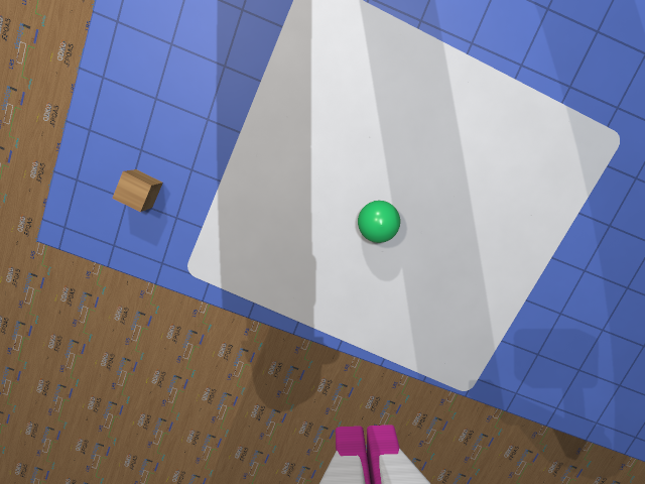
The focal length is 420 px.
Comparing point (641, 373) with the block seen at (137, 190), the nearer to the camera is the block seen at (137, 190).
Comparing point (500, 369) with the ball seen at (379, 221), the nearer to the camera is the ball seen at (379, 221).
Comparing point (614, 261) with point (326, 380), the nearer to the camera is point (614, 261).
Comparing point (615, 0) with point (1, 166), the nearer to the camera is point (615, 0).
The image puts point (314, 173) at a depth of 436 mm.
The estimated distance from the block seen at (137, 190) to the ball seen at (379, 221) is 236 mm.
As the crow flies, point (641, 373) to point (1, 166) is 1527 mm.
